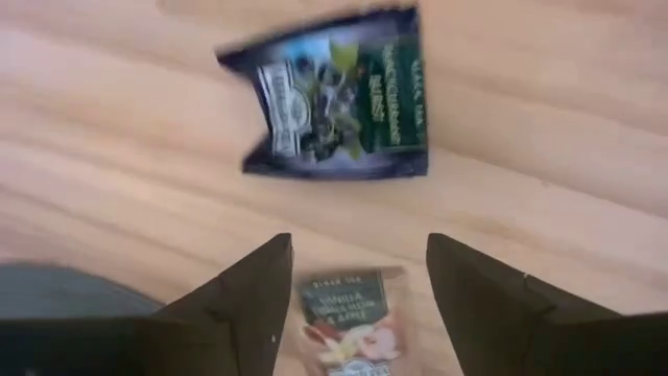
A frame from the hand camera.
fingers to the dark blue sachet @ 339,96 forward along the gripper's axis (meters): 0.03
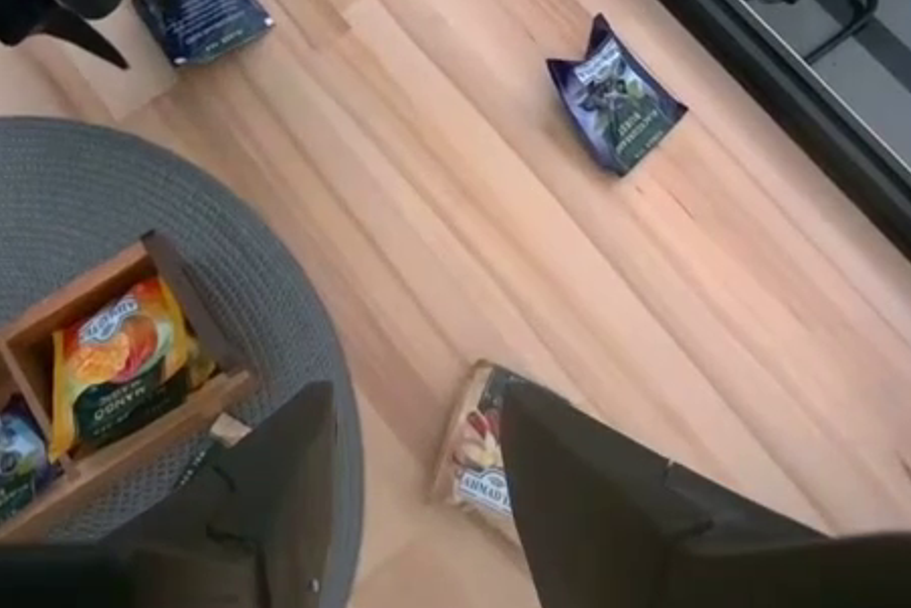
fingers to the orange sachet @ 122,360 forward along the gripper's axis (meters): 0.15
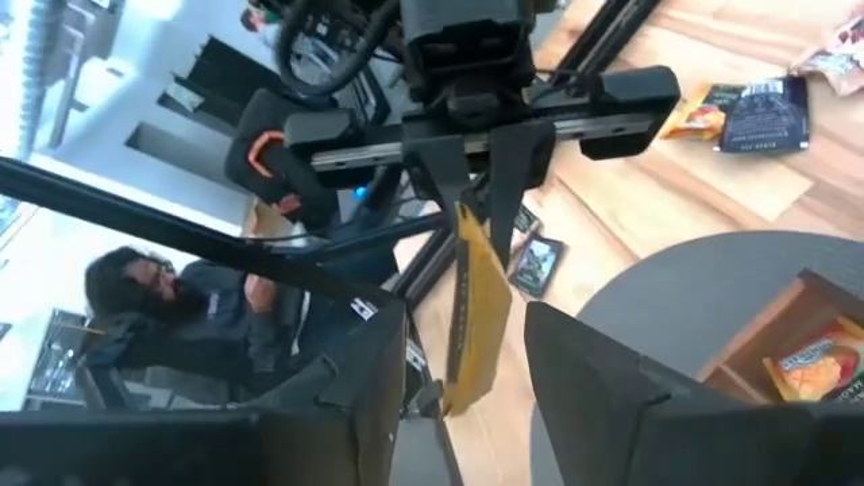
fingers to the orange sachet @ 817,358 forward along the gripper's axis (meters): 0.13
